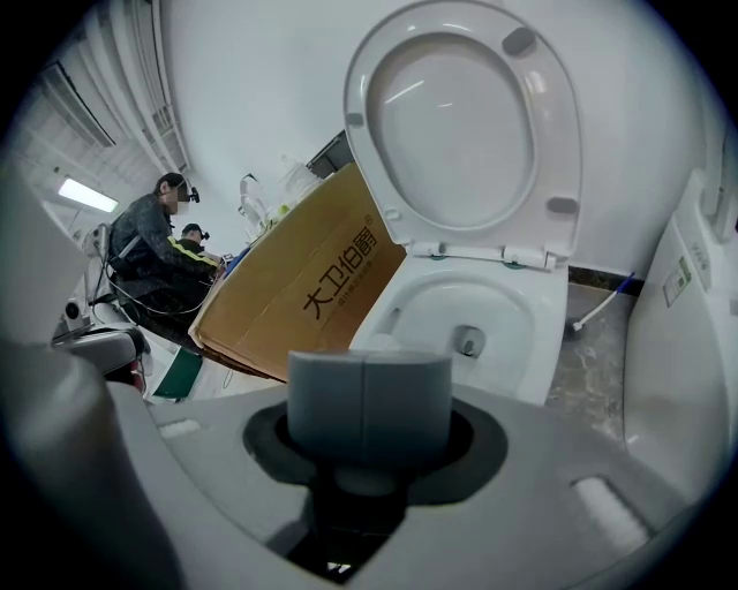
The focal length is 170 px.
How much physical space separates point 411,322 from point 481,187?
0.333m

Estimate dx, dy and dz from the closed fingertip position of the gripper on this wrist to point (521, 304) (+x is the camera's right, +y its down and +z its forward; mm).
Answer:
(269, -27, 141)

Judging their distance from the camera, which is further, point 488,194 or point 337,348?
point 337,348

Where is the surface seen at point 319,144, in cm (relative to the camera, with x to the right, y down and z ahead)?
(-24.0, -67.7, 65.5)

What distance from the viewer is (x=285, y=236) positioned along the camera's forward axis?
0.413 meters

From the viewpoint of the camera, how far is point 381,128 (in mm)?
235

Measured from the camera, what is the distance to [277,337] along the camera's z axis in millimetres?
444

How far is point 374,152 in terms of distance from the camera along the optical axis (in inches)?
10.47

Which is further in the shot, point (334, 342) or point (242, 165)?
point (242, 165)

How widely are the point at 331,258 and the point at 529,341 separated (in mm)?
511

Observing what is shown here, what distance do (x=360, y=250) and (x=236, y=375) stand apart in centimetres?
181.8

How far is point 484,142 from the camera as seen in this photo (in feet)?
0.546

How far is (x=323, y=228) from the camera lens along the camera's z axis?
482mm

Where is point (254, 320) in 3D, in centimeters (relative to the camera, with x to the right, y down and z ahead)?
(-30.3, 8.1, 39.7)

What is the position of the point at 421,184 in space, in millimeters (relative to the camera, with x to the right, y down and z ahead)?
(91, -190, 282)

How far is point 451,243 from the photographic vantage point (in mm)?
342

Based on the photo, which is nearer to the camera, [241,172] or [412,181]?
[412,181]

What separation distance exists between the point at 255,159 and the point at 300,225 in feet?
3.942

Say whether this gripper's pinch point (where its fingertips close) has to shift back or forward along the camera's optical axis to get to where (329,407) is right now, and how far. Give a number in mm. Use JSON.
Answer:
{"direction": "back", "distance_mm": 49}

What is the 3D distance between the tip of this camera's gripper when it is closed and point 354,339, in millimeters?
280

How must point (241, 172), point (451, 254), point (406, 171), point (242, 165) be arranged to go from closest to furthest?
point (406, 171), point (451, 254), point (242, 165), point (241, 172)

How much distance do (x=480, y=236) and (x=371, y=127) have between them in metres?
0.272

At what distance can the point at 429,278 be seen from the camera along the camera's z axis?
0.390 m

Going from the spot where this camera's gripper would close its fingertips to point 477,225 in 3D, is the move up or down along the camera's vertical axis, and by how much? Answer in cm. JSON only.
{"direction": "up", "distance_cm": 16.5}

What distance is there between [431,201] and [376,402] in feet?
1.091

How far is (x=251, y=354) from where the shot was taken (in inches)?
15.78

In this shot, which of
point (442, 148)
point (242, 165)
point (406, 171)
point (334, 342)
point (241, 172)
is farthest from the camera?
point (241, 172)
